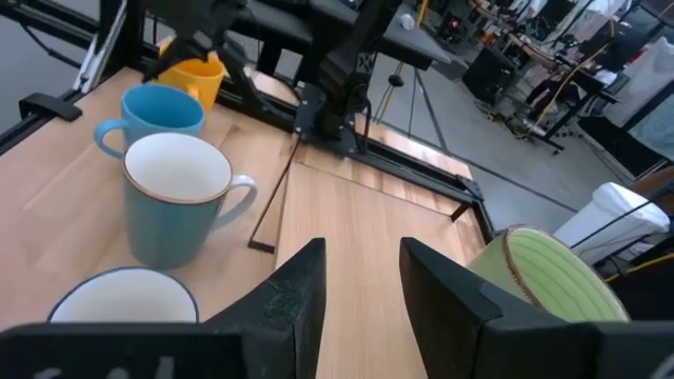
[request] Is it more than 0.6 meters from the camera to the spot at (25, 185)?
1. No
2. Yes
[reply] 1
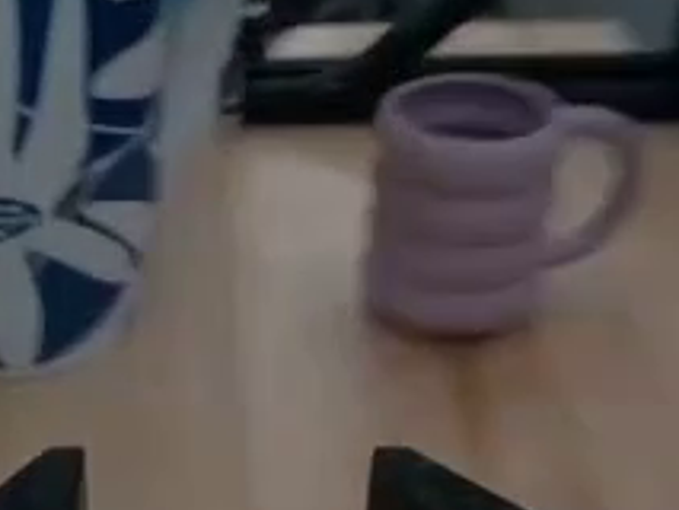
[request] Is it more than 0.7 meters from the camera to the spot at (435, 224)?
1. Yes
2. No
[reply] 2
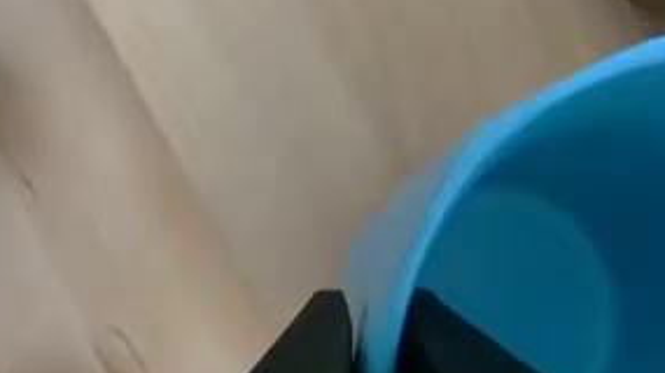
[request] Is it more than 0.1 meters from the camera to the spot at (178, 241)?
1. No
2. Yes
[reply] 2
